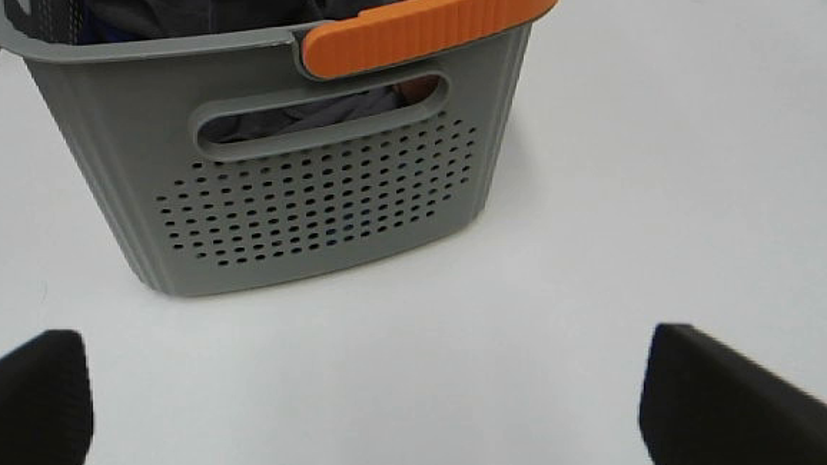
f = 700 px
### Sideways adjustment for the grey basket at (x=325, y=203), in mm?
18 millimetres to the left or so.

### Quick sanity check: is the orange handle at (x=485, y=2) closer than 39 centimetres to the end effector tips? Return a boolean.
True

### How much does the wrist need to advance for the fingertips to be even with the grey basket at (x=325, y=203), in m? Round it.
Still 0.25 metres.

